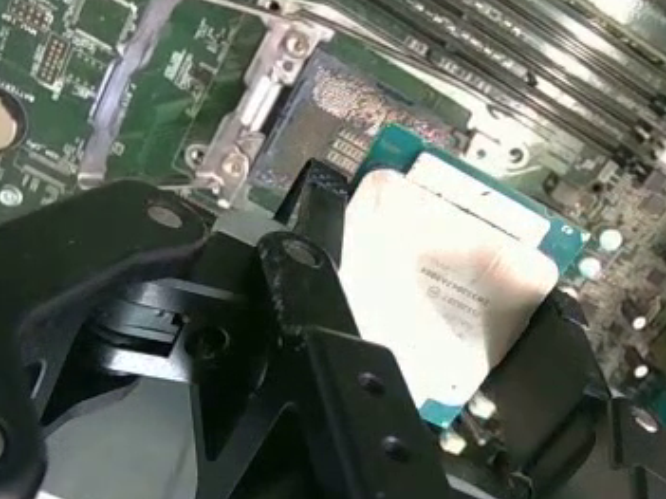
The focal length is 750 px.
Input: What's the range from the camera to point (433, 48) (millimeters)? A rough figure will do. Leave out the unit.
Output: 248
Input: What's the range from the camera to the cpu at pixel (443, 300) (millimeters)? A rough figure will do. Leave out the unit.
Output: 148
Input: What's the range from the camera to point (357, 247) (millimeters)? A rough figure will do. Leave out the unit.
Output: 144
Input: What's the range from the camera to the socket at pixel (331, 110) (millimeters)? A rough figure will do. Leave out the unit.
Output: 255
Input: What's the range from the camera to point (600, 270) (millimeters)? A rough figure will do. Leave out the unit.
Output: 277
